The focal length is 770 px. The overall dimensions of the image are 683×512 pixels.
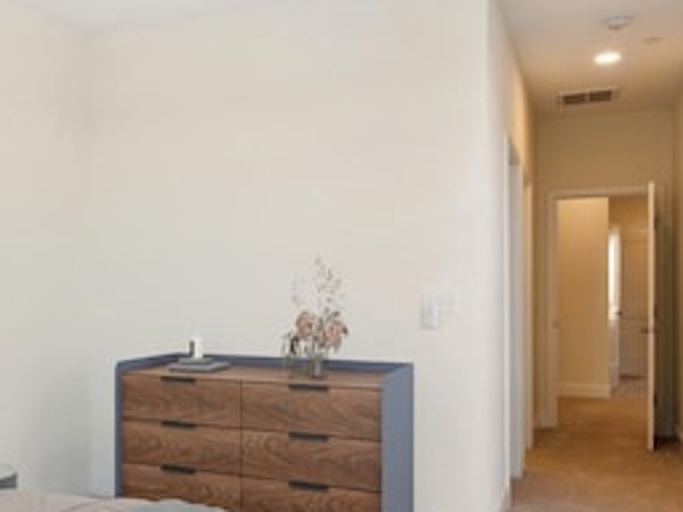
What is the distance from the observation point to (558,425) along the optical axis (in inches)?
289

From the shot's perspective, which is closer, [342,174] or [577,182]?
[342,174]

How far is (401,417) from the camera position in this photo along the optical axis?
11.8 ft

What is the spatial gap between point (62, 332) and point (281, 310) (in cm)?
128

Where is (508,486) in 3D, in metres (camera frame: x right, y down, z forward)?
(0.95, 1.36, 4.68)

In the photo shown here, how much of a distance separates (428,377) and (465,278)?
0.52m

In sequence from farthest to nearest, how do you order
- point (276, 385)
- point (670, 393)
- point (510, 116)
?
point (670, 393) > point (510, 116) > point (276, 385)

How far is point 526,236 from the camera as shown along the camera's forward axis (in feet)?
20.3

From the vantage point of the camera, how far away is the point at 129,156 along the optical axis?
4.41 meters

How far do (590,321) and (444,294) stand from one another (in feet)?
19.5

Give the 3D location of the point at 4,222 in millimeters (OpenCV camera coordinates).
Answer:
(-1757, -173, 3786)

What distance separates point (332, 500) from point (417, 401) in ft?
2.54

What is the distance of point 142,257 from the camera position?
4351 millimetres

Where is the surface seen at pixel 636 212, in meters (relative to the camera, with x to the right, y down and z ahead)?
(3.42, -0.50, 9.86)

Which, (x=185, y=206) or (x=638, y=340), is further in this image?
(x=638, y=340)

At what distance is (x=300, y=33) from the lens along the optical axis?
4146mm

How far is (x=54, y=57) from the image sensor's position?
421 centimetres

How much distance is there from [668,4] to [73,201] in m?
3.48

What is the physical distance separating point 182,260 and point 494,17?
81.7 inches

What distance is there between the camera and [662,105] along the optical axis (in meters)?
7.14

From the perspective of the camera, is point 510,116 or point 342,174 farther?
point 510,116

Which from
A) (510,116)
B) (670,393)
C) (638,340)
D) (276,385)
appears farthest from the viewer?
(638,340)

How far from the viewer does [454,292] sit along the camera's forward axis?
3859mm
